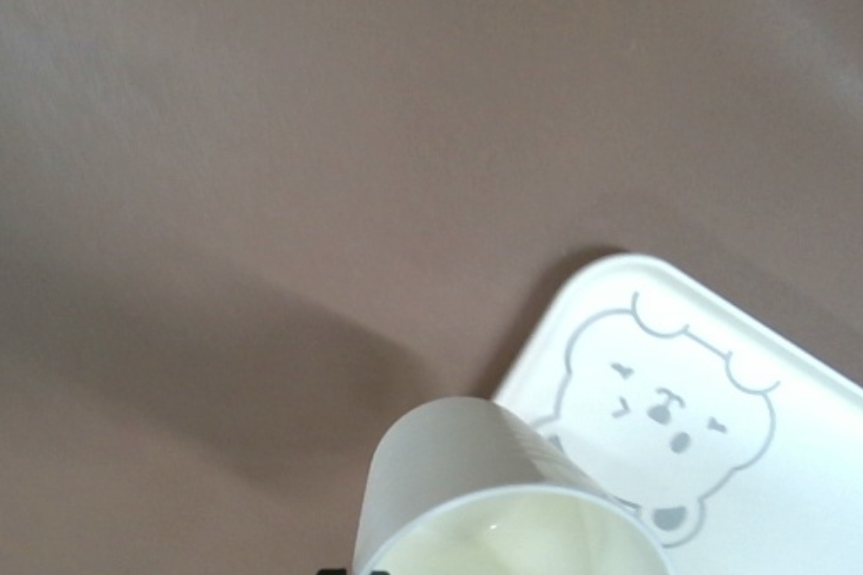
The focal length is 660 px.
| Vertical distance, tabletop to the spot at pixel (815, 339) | 0.0 centimeters. |
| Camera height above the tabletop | 26.7 centimeters. |
